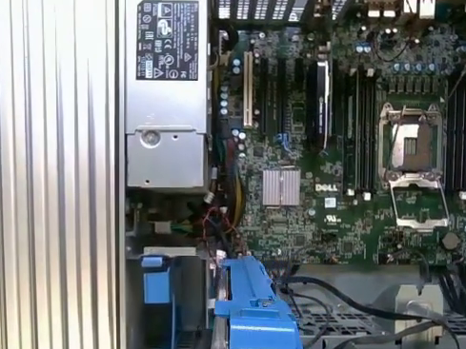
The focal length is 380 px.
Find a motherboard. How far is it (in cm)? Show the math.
Location: (354, 125)
Edge pixels: (351, 22), (351, 262)
Apparent size = 262 - 22 = 240 px
True size ≈ 29.1 cm
Depth = focal length · true size / apparent size = 380 · 29.1 / 240 = 46.1 cm
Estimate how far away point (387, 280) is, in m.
0.470
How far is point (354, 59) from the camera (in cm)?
45.0
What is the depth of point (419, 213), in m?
0.458
